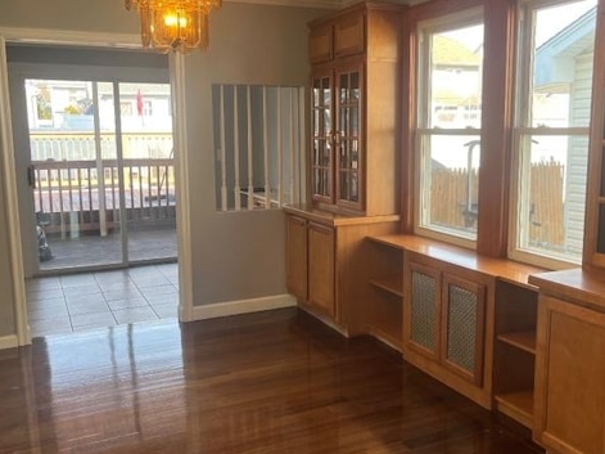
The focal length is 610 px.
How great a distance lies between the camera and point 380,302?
4488 mm

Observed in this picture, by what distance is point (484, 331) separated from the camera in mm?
3200

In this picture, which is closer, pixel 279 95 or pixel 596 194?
pixel 596 194

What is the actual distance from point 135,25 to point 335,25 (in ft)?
4.83

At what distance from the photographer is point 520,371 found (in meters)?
3.27

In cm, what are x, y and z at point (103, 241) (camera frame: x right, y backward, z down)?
(-244, -763, 17)

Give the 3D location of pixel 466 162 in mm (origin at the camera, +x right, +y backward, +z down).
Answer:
(1048, -3822, -409)

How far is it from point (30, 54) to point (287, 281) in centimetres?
374

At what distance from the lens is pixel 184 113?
4.69m

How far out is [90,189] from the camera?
23.7 feet

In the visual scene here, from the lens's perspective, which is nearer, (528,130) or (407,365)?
(528,130)

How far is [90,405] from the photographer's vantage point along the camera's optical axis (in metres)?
3.46

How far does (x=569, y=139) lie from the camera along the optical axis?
3041 millimetres

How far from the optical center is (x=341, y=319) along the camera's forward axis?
14.5ft

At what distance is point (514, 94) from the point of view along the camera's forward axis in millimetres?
3340

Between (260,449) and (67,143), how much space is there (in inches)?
201

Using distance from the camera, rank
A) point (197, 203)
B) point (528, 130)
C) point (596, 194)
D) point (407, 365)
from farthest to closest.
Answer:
point (197, 203), point (407, 365), point (528, 130), point (596, 194)

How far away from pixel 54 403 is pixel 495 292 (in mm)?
2510

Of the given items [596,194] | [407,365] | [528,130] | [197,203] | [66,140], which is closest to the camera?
[596,194]

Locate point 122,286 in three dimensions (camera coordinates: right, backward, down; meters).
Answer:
(-1.78, -6.14, 0.58)

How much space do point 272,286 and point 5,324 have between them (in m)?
2.01

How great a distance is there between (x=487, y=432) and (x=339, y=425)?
75 cm

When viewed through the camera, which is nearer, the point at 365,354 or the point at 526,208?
the point at 526,208
